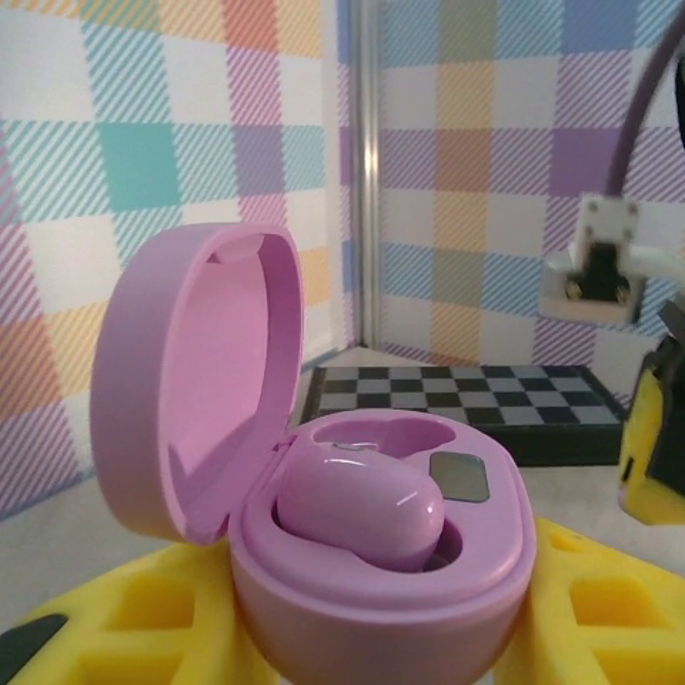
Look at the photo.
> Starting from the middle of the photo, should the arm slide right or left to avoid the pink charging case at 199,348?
right
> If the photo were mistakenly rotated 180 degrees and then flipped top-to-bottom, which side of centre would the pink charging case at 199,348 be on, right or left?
right
